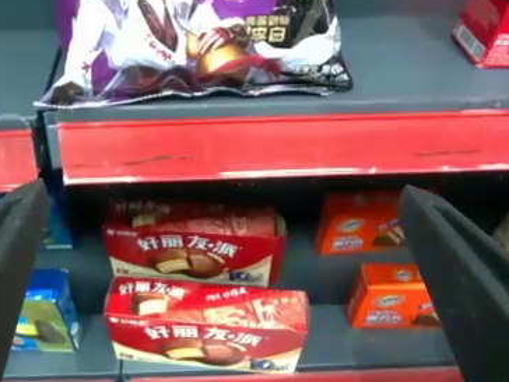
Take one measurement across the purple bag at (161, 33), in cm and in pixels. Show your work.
Physical span ≈ 16.8 cm
Opposite edges: (60, 33), (340, 33)
Apparent span = 340 − 60 = 280 px
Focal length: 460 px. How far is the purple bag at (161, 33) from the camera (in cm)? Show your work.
Depth = focal length × physical span / apparent span = 460 × 16.8 / 280 = 27.6 cm
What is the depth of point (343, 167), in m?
0.301
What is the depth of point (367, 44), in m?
0.351
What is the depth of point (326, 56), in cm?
27.9
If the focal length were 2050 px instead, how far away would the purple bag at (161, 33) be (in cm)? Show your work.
Depth = focal length × physical span / apparent span = 2050 × 16.8 / 280 = 123.0 cm
